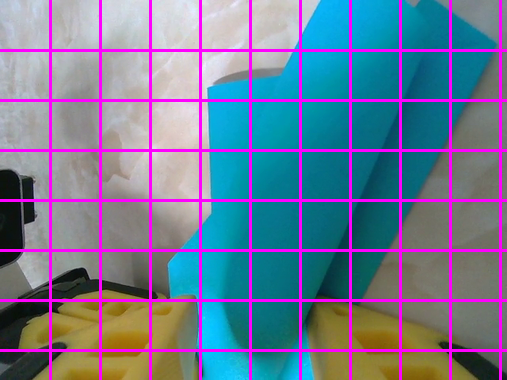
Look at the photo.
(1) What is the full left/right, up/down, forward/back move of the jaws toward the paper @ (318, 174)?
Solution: Right 0.6 in, up 1.8 in, back 0.1 in.
